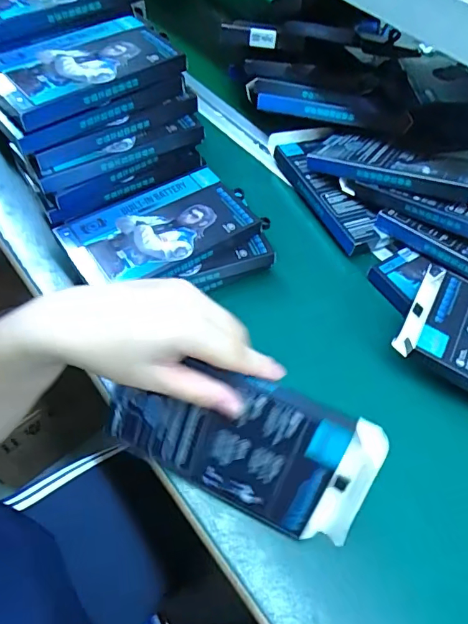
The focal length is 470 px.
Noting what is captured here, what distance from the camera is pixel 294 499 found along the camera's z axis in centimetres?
31.6

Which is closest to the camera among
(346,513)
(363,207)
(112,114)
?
(346,513)

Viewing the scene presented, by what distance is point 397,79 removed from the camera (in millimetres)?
528

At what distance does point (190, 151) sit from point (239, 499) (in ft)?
1.126

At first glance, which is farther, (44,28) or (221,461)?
(44,28)

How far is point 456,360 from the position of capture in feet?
1.217

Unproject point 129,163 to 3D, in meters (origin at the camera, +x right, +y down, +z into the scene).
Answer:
(-0.101, -0.143, 0.454)

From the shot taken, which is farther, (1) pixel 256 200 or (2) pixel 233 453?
(1) pixel 256 200

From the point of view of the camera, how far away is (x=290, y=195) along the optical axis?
0.545m

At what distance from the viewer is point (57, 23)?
1.508 feet

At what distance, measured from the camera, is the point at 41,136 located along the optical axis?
40.1cm

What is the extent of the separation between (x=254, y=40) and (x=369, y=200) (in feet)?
0.749

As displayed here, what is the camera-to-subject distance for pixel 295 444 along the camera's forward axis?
304mm

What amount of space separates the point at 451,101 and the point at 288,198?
19.6 cm

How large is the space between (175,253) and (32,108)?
0.540 ft

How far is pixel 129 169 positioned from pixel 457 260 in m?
0.326

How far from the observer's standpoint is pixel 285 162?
53.5cm

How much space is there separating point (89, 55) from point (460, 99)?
380 mm

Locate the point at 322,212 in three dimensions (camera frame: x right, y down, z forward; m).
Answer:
(0.093, -0.105, 0.493)

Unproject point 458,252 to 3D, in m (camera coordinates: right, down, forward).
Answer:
(0.212, -0.056, 0.443)

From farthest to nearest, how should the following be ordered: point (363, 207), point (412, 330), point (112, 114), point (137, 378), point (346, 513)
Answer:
1. point (363, 207)
2. point (112, 114)
3. point (412, 330)
4. point (346, 513)
5. point (137, 378)

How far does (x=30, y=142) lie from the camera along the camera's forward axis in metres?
0.400

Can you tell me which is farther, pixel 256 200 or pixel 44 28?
pixel 256 200
